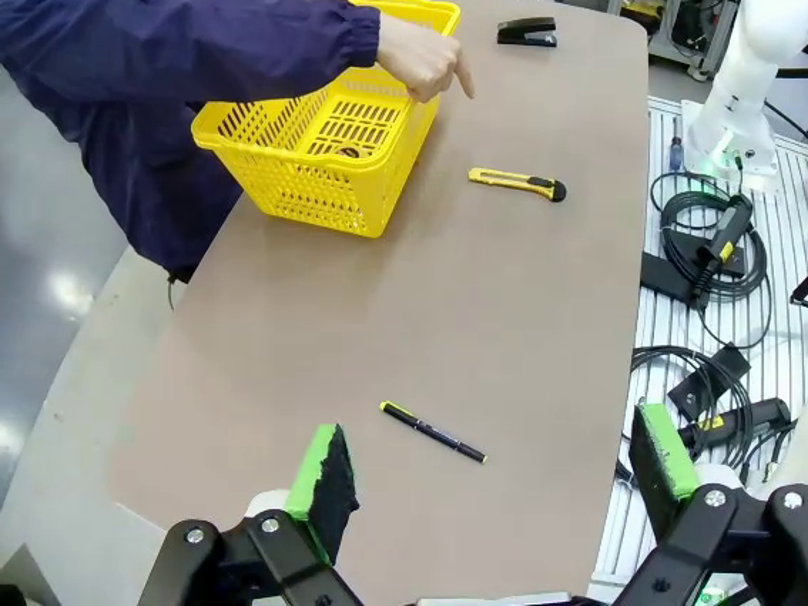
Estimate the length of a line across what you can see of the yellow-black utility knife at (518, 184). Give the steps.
True size ≈ 14.4 cm
Edge pixels: (467, 175), (564, 192)
Size in the image = sqrt((564 - 467)^2 + (192 - 175)^2) = 98 px
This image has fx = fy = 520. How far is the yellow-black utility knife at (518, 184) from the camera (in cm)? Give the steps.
Distance = focal length * true size / size in the image = 520 * 14.4 / 98 = 76.4 cm
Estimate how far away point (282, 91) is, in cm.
48.2
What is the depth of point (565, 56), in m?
0.937
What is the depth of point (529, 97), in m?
0.863
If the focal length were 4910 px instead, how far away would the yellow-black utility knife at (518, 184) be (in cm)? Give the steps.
Distance = focal length * true size / size in the image = 4910 * 14.4 / 98 = 721.5 cm
